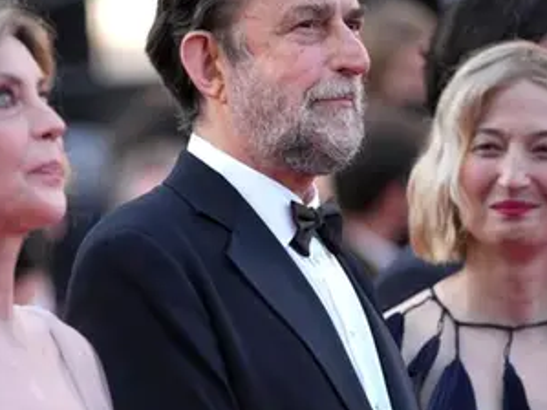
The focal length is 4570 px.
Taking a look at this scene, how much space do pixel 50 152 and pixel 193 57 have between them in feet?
3.67

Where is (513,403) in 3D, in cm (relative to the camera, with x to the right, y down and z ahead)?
(49, 41, 941)

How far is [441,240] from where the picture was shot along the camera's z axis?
985 cm

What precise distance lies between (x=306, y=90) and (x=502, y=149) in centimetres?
130

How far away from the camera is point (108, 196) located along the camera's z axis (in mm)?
14359

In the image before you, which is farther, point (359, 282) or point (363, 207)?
point (363, 207)

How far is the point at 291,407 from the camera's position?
8.05 metres

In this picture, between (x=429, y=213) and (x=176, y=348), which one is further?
(x=429, y=213)

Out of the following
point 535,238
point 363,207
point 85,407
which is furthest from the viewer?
point 363,207

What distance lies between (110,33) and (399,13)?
934 centimetres

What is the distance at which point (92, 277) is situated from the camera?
8.22m

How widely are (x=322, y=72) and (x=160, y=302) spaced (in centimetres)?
72

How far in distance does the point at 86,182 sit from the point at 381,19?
2.74 meters

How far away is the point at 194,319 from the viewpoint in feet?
26.3

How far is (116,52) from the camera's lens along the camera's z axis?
77.2ft

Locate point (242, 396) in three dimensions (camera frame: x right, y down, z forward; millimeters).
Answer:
(-54, 335, 8014)

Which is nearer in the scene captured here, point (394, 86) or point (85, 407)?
point (85, 407)

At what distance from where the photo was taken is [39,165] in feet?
25.0

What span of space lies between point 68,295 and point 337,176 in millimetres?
5602

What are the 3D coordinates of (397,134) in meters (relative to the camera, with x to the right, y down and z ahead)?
(0.37, -0.21, 13.57)

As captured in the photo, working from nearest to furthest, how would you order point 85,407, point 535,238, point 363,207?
point 85,407, point 535,238, point 363,207

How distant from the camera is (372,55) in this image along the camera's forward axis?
48.8 ft

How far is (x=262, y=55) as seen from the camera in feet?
28.1
